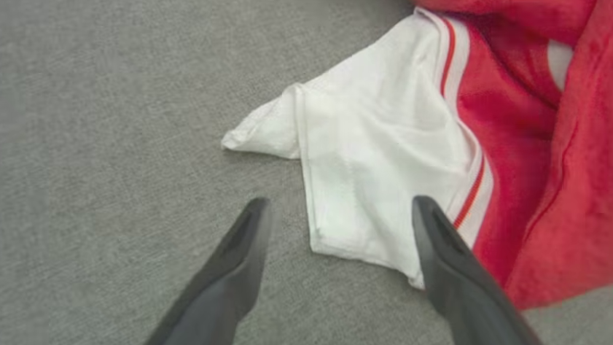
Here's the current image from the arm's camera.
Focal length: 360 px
Measured in 3D, the distance from the spot at (583, 235) to the spot at (423, 329) is 3 in.
The camera sees the spot at (242, 7) at a depth of 8 in.
The segment joining the spot at (394, 306) and the spot at (242, 7) has a length of 7 in.
